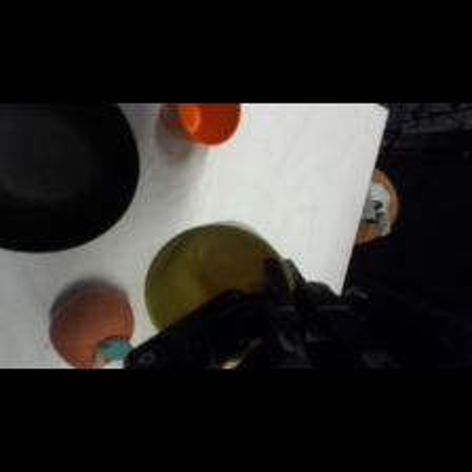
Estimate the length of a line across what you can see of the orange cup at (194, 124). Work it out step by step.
True span ~ 9.0 cm
Edge pixels: (165, 124), (239, 124)
Apparent span = 239 - 165 = 74 px
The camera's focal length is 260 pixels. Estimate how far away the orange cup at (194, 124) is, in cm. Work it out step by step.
Depth = focal length * true span / apparent span = 260 * 9.0 / 74 = 31.6 cm
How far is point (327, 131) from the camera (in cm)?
50.0
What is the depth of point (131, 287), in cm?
35.9
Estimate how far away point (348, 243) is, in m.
0.63
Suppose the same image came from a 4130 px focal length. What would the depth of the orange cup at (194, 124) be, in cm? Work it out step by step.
Depth = focal length * true span / apparent span = 4130 * 9.0 / 74 = 502.3 cm
